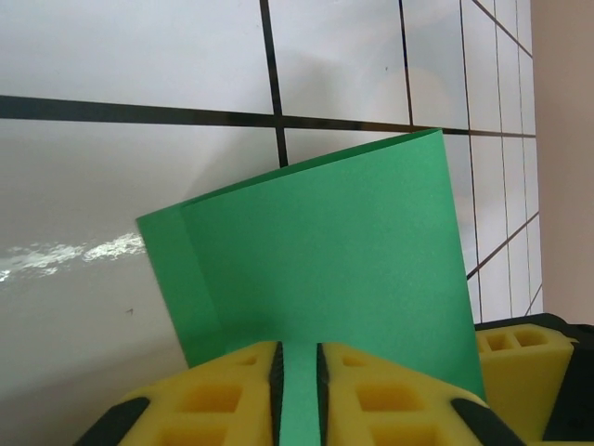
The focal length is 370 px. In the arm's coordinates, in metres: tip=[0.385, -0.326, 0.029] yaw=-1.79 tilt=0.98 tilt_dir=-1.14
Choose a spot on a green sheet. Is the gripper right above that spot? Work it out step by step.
Green sheet: at (335, 246)
Going straight down, the gripper lands at: (288, 356)
Offset right in the picture ≈ 0.008 m
Offset up in the picture ≈ 0.028 m
Picture right, in the arm's axes = (cos(yaw), sin(yaw)) = (cos(-1.79), sin(-1.79)) = (-0.217, -0.976)
Picture up, in the arm's axes = (-sin(yaw), cos(yaw)) = (0.976, -0.217)
Move = offset right × picture right + offset up × picture up = 0.008 × (-0.217, -0.976) + 0.028 × (0.976, -0.217) = (0.026, -0.014) m
Target = tip + move = (0.385, -0.326) + (0.026, -0.014) = (0.411, -0.340) m
Distance to move = √(0.026² + (-0.014)²) = 0.030 m
Lined up (within 0.02 m)? 0.030 ≥ 0.02, so no
